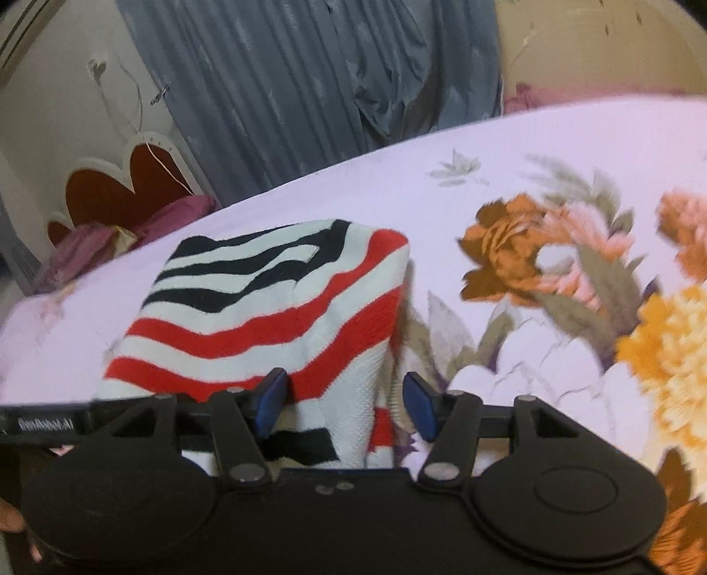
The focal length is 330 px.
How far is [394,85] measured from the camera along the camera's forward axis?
1.067 meters

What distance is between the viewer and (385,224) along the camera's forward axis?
266mm

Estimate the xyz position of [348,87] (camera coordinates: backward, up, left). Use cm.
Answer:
(-110.5, 84.6, -0.4)

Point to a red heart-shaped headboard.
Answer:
(119, 195)

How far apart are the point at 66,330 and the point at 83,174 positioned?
5.327ft

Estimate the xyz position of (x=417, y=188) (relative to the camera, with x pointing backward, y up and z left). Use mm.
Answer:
(-289, 105, -65)

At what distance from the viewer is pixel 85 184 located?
137.5 cm

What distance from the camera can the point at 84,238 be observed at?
1.228m

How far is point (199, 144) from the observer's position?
4.214 feet

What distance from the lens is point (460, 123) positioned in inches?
42.54

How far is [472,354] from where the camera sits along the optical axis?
164mm

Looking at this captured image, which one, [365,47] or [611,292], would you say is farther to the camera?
[365,47]

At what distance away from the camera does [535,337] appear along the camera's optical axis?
0.154m

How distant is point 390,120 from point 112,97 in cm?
141.6

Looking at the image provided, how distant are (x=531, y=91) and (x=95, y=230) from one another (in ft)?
7.084

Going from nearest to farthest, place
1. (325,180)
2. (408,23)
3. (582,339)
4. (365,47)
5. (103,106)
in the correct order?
(582,339) → (325,180) → (408,23) → (365,47) → (103,106)

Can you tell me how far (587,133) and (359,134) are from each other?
1147 millimetres
